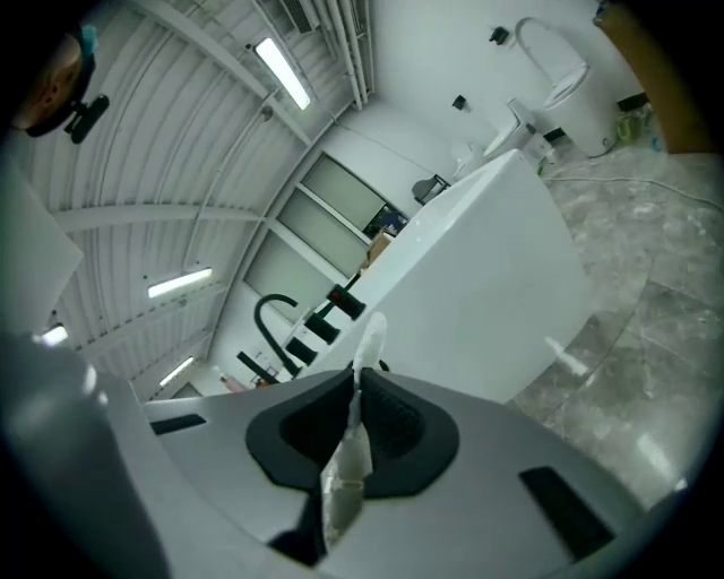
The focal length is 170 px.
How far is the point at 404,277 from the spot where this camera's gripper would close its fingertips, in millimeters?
249

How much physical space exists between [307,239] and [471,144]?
3.353 meters

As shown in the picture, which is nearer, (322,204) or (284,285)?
(322,204)

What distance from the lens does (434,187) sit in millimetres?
2557

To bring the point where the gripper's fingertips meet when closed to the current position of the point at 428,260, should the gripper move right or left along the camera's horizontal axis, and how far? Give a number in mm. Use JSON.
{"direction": "right", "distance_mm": 136}

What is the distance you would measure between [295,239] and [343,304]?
3377mm

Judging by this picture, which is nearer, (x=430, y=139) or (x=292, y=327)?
(x=430, y=139)

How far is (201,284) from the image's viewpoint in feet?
9.488

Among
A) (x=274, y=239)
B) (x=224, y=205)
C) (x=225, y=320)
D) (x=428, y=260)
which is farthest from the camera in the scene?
(x=225, y=320)

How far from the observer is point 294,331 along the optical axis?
10.716 ft

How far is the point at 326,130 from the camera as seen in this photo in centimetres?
261.0

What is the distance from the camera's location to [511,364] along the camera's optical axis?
36.8 cm

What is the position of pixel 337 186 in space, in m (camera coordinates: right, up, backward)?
(-0.451, 1.983, -3.067)

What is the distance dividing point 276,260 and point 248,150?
7.361ft

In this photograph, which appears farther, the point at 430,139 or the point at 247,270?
the point at 247,270

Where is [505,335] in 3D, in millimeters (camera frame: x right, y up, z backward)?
(361, -122, -344)

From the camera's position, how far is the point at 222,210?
2161 millimetres

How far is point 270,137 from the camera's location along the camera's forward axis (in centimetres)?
194.7

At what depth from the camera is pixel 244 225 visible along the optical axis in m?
3.047

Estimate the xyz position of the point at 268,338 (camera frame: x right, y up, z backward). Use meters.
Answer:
(-0.292, -0.166, -0.494)

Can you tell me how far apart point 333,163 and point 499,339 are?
12.306 ft

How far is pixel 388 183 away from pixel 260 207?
254.6 cm

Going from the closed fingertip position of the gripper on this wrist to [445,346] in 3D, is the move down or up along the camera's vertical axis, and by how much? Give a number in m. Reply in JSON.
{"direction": "down", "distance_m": 0.087}

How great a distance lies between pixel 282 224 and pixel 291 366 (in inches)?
140.06

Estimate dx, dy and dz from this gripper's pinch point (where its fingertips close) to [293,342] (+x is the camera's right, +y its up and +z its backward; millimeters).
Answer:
(-175, -98, -328)

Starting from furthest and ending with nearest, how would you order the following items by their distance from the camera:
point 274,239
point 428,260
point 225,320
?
point 225,320, point 274,239, point 428,260

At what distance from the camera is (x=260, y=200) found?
2935mm
